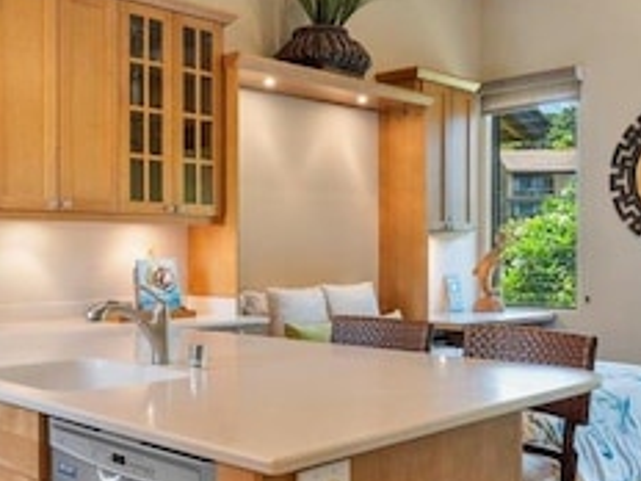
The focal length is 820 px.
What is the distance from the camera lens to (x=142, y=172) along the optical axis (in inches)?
154

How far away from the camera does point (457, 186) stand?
6.11 m

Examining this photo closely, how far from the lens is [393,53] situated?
600cm

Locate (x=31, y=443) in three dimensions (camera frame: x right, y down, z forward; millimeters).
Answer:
(-643, 452, 1798)

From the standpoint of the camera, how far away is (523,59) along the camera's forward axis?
21.0 feet

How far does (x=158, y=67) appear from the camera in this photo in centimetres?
400

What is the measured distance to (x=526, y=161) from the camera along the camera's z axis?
6.51 metres

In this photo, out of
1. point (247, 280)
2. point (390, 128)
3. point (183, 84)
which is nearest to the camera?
point (183, 84)

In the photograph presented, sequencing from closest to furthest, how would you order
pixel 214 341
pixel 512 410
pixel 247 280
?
pixel 512 410
pixel 214 341
pixel 247 280

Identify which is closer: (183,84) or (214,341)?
(214,341)

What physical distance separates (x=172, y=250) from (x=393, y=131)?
7.12ft

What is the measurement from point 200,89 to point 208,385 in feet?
8.50

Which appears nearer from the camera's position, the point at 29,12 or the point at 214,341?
the point at 214,341

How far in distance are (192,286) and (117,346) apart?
5.87 feet

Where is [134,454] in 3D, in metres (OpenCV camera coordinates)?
(-0.35, 0.40, 1.51)

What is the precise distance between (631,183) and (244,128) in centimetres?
278

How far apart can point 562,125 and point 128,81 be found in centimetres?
367

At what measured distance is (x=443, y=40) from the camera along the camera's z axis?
6.40 metres

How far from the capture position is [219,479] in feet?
4.42

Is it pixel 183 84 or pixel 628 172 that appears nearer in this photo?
pixel 183 84

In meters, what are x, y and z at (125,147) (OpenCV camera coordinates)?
(-0.92, -0.43, 3.82)

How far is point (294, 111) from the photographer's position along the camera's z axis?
5.31 metres

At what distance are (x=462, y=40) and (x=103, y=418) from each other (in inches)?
221
